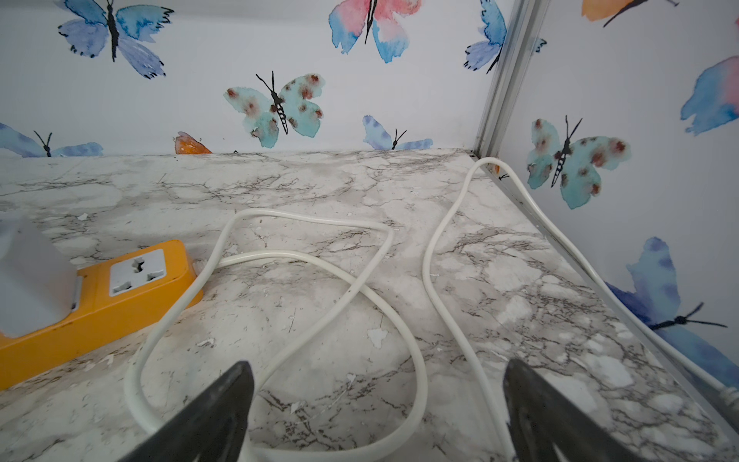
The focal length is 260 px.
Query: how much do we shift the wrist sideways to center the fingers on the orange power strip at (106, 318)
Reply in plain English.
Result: For the fingers to line up with the orange power strip at (106, 318), the hand should shift 18.5 cm to the left.
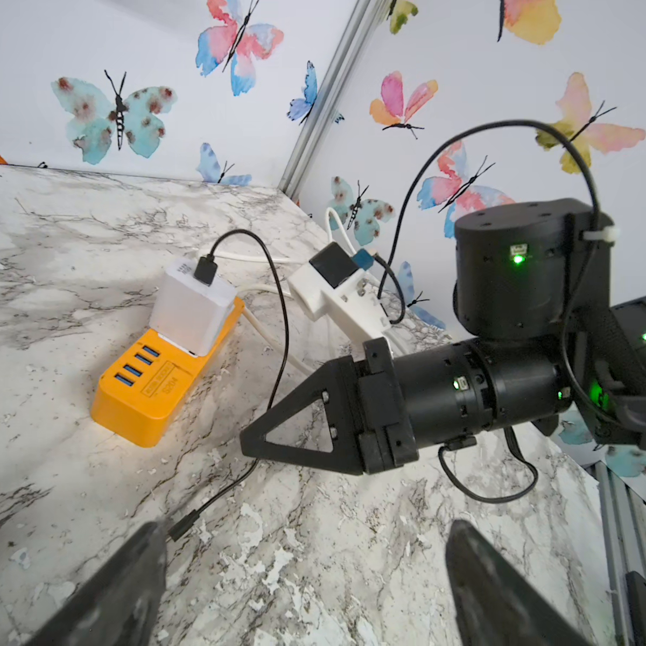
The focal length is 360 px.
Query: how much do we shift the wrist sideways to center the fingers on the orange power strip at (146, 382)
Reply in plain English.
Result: For the fingers to line up with the orange power strip at (146, 382), the hand should shift 10.4 cm to the left.
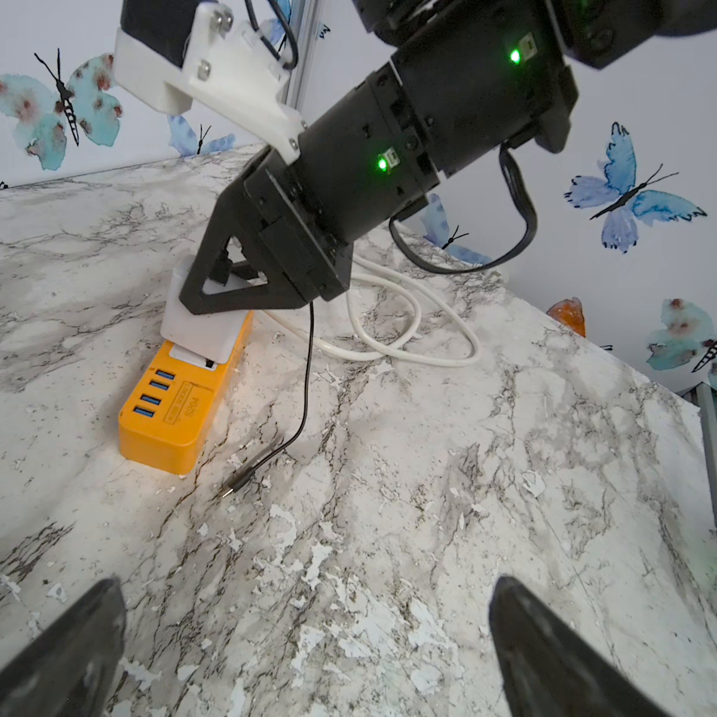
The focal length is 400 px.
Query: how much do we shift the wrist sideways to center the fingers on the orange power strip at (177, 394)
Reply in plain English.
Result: For the fingers to line up with the orange power strip at (177, 394), the hand should shift 7.8 cm to the left.
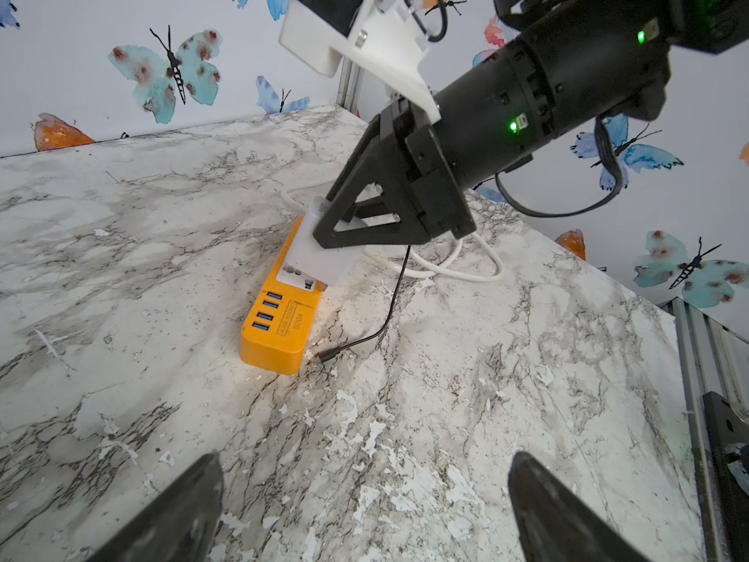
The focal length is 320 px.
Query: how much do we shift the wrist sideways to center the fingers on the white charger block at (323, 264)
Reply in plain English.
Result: For the fingers to line up with the white charger block at (323, 264), the hand should shift 2.7 cm to the left.
